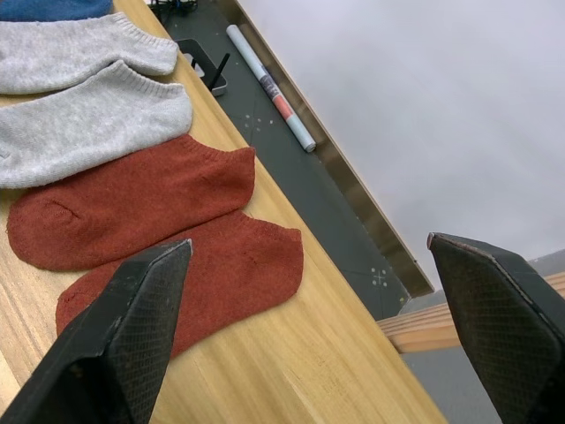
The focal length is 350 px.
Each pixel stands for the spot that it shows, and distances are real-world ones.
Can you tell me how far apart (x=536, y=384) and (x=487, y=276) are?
0.02 meters

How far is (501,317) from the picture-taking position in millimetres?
71

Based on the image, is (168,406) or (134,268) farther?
(168,406)

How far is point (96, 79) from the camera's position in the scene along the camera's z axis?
0.32 metres

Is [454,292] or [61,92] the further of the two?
[61,92]

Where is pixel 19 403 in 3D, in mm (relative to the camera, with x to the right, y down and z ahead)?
(-42, 31, 54)

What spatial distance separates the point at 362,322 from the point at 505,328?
0.842ft

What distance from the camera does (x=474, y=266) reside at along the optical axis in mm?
81

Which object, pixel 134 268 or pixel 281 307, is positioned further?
pixel 281 307

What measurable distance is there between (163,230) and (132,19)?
26.5 cm

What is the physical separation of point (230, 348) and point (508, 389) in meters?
0.22

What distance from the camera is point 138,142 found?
0.993 feet

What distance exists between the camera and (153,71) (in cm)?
34.9

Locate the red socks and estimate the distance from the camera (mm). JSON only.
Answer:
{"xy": [159, 199], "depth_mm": 291}

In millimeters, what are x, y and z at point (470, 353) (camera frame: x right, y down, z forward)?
(46, 35, 83)

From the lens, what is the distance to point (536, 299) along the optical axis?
64 millimetres

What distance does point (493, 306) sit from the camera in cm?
7.3

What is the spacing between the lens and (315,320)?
0.29 meters
